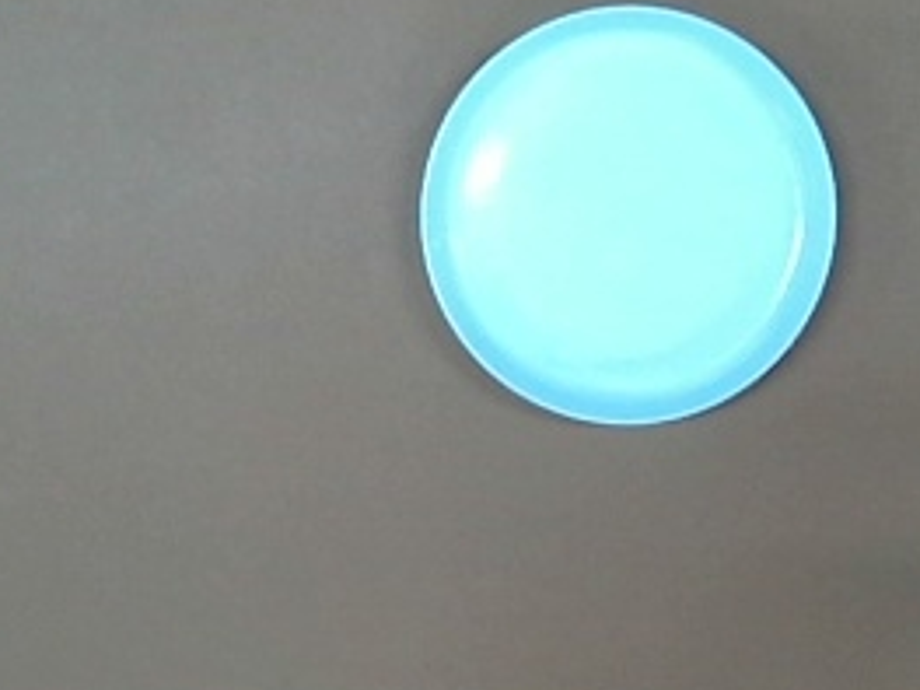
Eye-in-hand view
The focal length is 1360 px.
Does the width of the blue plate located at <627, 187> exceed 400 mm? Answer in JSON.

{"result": false}

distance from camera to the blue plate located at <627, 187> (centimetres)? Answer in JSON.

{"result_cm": 61.7}

